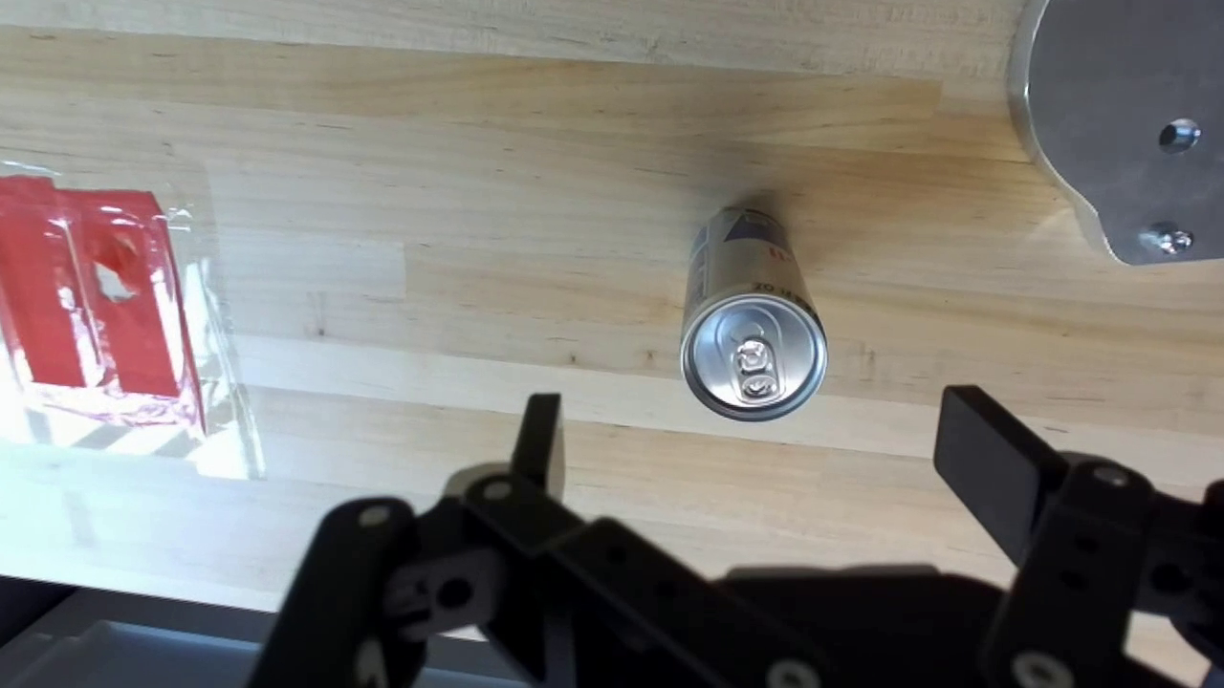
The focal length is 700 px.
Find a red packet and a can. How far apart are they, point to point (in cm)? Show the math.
Red packet: pixel (91, 297), depth ≈ 43.9 cm
Can: pixel (754, 347), depth ≈ 25.0 cm
Gap across the image ≈ 37.8 cm
Depth gap = 43.9 − 25.0 = 18.9 cm
Straight-line distance = √(gap across the image² + depth gap²) = √(37.8² + 18.9²) = 42.3 cm
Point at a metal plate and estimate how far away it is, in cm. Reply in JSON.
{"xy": [1115, 79], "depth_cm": 30.8}
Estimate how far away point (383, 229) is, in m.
0.397
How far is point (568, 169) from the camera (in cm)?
37.1
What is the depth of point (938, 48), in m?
0.326
